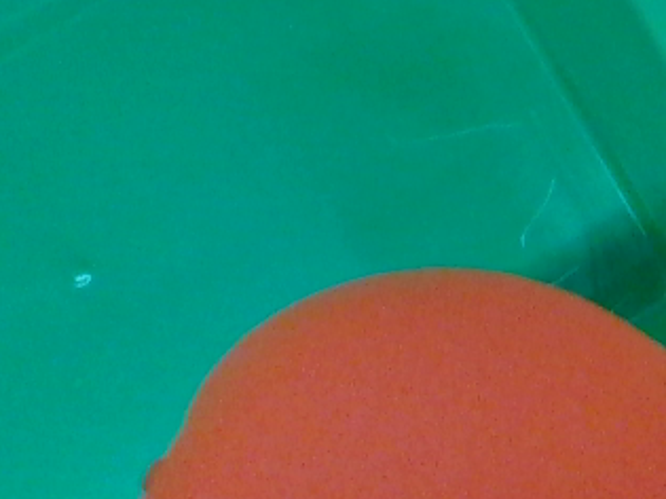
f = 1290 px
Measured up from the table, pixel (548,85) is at 0.000 m.
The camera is 0.428 m above the table.
